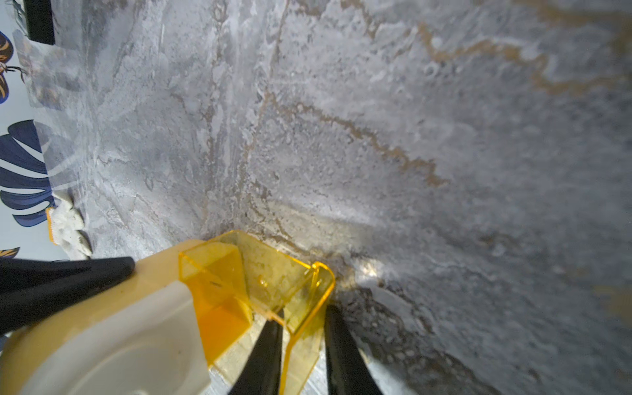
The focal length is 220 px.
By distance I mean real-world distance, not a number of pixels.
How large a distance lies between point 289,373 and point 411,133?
9.0cm

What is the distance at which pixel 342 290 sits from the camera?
3.62 inches

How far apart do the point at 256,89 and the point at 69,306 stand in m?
0.11

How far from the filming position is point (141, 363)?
7.4 cm

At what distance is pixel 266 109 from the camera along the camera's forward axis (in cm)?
9.7

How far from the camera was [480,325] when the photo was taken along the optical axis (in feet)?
0.22

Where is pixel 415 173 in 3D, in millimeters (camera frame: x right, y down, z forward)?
(34, -6, 69)

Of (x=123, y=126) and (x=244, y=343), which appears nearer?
(x=244, y=343)

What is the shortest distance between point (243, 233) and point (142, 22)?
14.3 cm

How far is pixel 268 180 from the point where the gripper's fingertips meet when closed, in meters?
0.06

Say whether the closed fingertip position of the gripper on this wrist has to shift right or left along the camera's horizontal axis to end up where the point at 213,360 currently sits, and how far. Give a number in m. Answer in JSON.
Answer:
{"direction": "left", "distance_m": 0.045}

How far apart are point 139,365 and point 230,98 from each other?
10.4cm

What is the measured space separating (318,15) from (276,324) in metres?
0.10

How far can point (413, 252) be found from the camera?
0.07 meters

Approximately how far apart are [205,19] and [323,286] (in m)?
0.13

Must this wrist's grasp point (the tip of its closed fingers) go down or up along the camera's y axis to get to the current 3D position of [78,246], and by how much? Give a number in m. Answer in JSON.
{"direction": "down", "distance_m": 0.028}

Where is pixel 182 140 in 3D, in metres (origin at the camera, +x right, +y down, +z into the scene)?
(-0.078, -0.031, 0.139)

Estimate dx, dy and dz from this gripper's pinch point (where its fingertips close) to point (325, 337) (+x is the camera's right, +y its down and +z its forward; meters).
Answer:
(0.008, 0.010, 0.005)

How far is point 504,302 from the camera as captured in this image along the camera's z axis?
0.203 feet

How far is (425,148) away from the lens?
0.07 meters

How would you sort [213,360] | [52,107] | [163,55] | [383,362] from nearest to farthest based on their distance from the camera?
[383,362] < [213,360] < [163,55] < [52,107]

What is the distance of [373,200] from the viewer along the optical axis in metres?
0.08

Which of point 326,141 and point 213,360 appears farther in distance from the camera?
point 213,360

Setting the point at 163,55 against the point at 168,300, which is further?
the point at 163,55

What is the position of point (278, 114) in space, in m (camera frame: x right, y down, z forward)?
(-0.012, -0.031, 0.094)

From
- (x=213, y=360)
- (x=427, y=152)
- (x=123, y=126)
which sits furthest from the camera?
(x=123, y=126)

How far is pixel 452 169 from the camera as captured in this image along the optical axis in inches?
2.49
